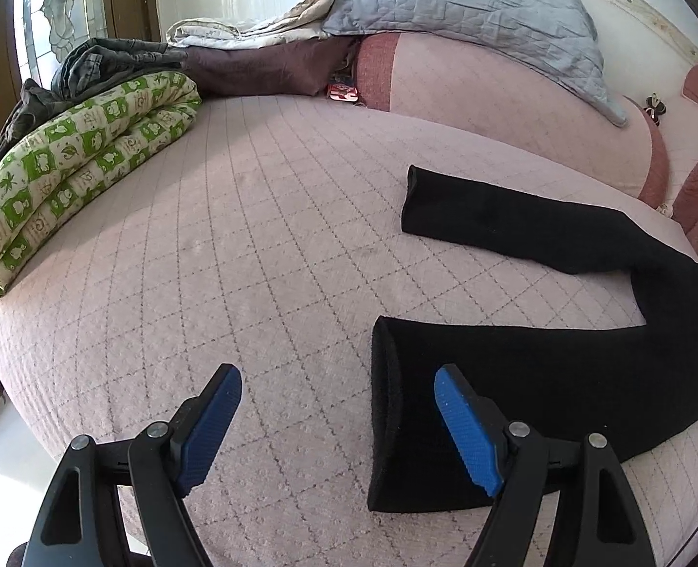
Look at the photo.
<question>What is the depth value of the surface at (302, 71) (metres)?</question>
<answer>About 0.486 m.</answer>
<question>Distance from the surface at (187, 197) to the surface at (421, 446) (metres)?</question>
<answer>About 0.328 m.</answer>
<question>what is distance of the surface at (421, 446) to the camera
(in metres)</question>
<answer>About 0.133 m.</answer>
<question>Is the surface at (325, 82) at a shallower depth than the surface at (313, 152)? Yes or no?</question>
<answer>No.</answer>
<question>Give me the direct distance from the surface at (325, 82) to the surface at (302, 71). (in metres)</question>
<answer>About 0.059 m.</answer>
